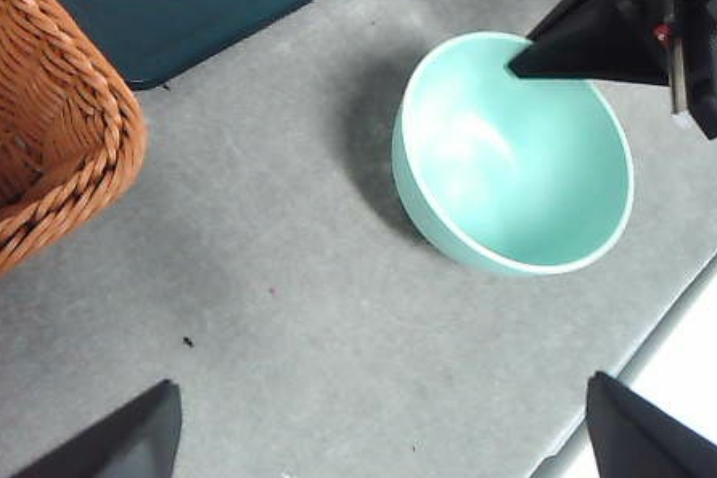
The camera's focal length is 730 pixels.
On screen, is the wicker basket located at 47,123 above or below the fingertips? Above.
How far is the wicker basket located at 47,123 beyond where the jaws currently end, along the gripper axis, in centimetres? 18.6 cm.
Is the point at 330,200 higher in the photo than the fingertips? Yes.
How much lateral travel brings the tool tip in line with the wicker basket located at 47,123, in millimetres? Left by 138 mm.
